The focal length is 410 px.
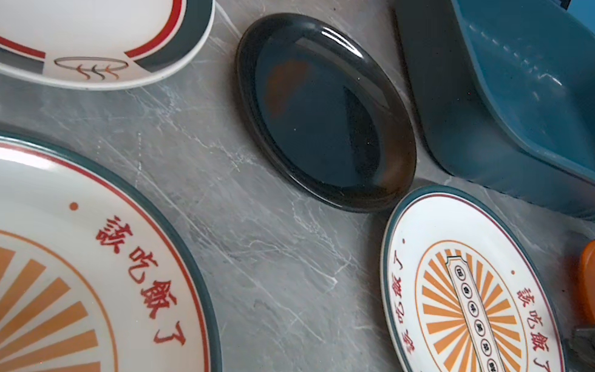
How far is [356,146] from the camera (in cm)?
30.6

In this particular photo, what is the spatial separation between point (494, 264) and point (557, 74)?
1.195 ft

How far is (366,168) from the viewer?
0.979 feet

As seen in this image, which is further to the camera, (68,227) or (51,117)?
(51,117)

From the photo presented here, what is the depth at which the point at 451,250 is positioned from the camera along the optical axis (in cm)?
31.6

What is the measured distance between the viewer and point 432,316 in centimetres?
27.2

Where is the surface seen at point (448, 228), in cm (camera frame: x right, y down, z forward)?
(11.8, 3.3, 31.9)

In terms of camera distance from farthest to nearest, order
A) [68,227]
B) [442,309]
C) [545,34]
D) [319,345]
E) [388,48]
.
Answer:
[545,34] → [388,48] → [442,309] → [319,345] → [68,227]

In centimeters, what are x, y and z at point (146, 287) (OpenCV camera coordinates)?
(-6.8, 4.3, 17.9)

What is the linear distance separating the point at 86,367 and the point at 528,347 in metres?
0.306

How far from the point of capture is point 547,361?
0.305 meters

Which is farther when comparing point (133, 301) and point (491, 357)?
point (491, 357)

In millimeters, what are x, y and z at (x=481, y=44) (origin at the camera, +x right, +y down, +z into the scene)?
(220, -155, 507)

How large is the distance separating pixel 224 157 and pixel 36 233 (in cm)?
10.7

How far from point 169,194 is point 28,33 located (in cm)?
10.1

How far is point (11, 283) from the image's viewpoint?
156 mm

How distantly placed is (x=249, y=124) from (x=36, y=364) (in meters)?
0.168

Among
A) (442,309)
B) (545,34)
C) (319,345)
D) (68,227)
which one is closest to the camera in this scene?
(68,227)

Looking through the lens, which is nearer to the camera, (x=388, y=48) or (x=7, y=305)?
(x=7, y=305)

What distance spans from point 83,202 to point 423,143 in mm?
283

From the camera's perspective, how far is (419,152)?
360mm

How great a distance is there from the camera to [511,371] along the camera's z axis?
28.8 cm

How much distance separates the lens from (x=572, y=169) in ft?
1.061
